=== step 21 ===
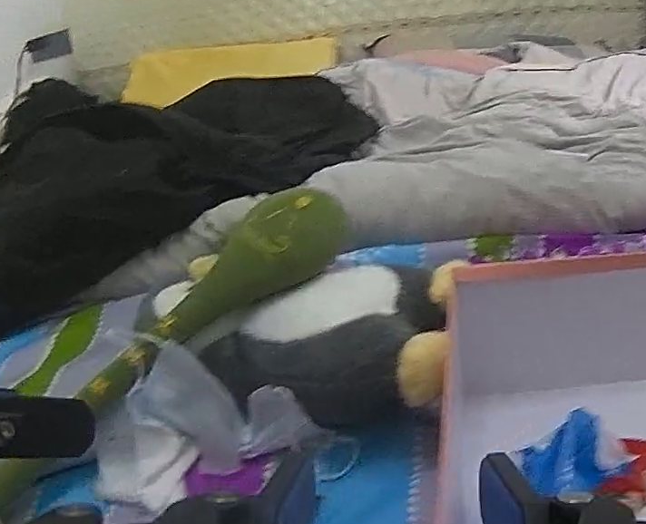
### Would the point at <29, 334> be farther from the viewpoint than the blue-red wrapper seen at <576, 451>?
Yes

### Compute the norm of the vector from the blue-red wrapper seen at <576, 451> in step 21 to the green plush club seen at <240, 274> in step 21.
30.4 centimeters

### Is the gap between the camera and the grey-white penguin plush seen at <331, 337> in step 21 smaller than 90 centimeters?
Yes

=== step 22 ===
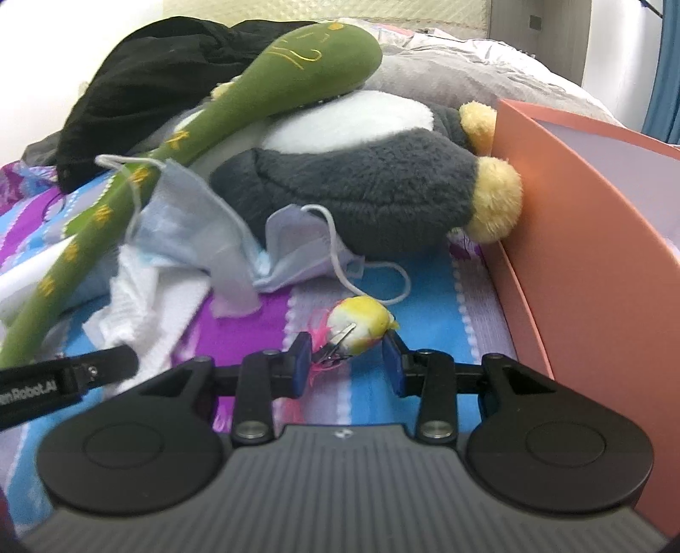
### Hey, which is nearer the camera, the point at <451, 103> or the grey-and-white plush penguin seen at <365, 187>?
The grey-and-white plush penguin seen at <365, 187>

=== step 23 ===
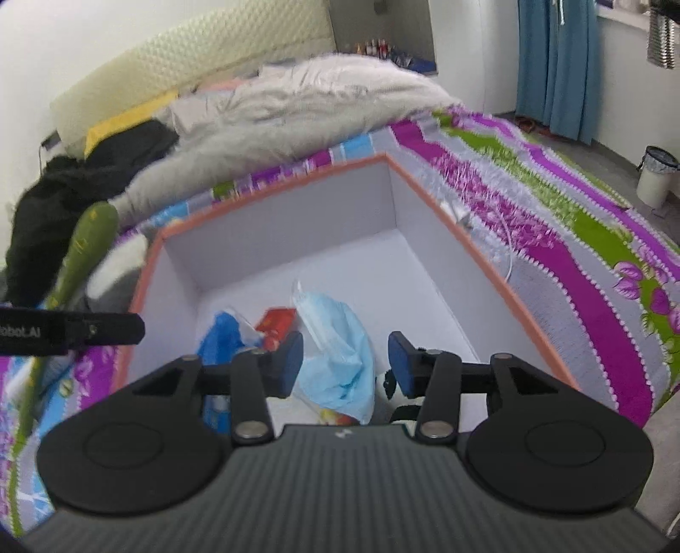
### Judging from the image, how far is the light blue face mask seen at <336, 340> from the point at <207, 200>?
45.5 centimeters

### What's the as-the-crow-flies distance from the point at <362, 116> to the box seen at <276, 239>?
41.5 centimeters

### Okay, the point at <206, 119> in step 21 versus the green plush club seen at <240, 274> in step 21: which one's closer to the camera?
The green plush club seen at <240, 274> in step 21

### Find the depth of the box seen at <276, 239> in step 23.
41.1 centimeters

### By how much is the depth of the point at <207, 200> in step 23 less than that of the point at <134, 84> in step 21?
133.2 centimeters

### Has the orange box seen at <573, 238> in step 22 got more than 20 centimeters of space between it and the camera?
No

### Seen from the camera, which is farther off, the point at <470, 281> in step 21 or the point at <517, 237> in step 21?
The point at <517, 237> in step 21

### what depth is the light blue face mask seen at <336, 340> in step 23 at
27.3 centimeters

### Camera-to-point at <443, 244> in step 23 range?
28.3 centimeters

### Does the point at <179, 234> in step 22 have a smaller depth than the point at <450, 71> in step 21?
Yes

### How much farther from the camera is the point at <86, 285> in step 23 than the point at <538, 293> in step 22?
21.1 centimeters

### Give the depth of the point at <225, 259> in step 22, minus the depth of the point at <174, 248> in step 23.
-17.1 centimeters

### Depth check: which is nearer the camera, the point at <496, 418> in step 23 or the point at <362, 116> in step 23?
The point at <496, 418> in step 23

